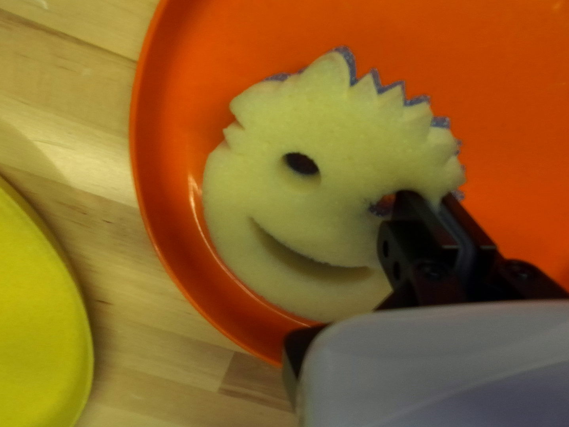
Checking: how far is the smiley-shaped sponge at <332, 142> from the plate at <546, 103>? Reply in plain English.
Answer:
About 0.127 metres apart.
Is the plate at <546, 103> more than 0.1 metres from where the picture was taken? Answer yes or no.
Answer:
yes
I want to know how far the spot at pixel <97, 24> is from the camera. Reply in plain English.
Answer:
The depth is 0.180 metres.
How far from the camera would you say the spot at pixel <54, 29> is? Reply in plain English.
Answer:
Around 0.179 metres.
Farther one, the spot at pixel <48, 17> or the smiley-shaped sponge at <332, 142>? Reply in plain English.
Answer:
Farther: the spot at pixel <48, 17>
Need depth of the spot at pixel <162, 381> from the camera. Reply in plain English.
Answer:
The depth is 0.257 metres.
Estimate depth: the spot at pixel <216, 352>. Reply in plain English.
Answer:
0.251 metres or so.
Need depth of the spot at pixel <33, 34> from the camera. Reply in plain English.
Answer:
It's roughly 0.179 metres from the lens.
